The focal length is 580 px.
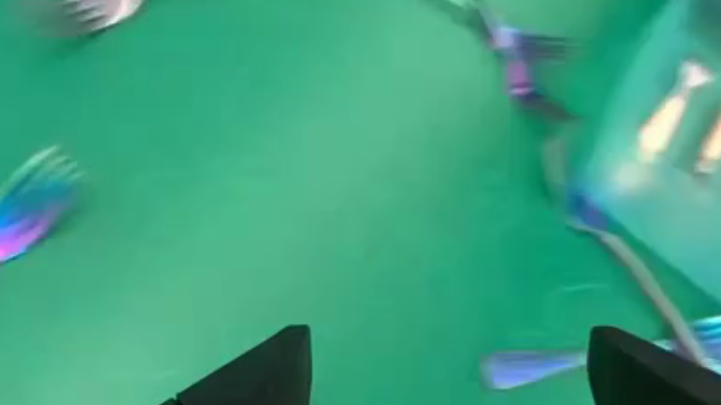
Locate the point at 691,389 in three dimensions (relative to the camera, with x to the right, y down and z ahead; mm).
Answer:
(44, 25, 73)

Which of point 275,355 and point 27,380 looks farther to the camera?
point 27,380

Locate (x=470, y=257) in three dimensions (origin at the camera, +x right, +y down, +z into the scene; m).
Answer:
(0.063, 0.031, 0.327)

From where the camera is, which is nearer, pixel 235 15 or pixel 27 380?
pixel 27 380

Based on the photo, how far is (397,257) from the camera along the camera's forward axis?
312 millimetres

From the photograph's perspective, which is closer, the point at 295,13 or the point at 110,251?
the point at 110,251

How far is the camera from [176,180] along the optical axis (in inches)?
11.55

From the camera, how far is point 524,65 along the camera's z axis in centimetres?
41.2

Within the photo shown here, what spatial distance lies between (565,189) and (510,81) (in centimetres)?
8.5

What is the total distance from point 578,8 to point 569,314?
0.865 feet

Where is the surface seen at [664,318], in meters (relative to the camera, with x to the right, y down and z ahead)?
(0.193, 0.073, 0.351)

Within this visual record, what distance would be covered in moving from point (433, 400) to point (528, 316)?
0.079m

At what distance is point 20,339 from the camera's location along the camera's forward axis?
9.48 inches

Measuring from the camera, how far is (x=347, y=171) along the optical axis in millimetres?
327

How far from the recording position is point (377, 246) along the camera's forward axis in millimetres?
311

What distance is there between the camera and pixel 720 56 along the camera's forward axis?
1.615 ft

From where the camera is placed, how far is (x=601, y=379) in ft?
0.316

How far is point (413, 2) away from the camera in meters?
0.405

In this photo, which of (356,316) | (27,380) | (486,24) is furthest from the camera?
(486,24)

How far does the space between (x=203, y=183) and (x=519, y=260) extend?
0.181 m

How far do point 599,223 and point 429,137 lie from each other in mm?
124

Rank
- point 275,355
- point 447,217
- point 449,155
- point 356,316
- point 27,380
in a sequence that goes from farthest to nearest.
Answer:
point 449,155
point 447,217
point 356,316
point 27,380
point 275,355
